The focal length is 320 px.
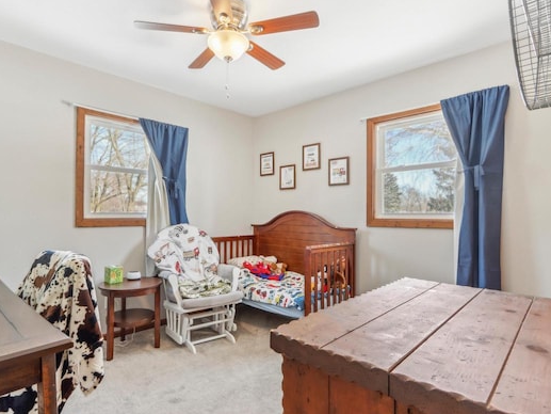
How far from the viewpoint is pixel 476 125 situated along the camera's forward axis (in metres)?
2.65

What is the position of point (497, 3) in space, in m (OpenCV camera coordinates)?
(1.37, -1.26, 2.12)

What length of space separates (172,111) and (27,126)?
1.38 meters

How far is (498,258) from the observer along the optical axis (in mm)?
2570

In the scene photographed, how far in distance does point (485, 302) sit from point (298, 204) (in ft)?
8.62

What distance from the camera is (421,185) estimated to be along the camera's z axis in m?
3.07

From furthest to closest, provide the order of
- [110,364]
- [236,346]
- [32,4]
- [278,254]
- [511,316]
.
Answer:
[278,254] → [236,346] → [110,364] → [32,4] → [511,316]

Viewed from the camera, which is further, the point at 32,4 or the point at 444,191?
the point at 444,191

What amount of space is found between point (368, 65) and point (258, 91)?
1140 mm

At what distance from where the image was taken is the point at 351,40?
98.2 inches

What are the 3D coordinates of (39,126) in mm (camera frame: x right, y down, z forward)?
(-1970, -672, 2553)

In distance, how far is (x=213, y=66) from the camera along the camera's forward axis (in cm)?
286

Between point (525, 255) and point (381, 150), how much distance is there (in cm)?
144

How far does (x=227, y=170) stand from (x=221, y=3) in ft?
8.08

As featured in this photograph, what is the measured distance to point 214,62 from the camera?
278cm

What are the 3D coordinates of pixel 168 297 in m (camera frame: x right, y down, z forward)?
(-0.96, 0.81, 2.82)

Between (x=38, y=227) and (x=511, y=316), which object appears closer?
(x=511, y=316)

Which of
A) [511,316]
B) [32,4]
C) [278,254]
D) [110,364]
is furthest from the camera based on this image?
[278,254]

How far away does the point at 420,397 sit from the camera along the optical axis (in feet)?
2.23

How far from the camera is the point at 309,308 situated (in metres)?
2.69

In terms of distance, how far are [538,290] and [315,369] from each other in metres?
2.39

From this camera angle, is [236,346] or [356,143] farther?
[356,143]

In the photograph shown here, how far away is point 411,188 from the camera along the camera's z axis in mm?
3113
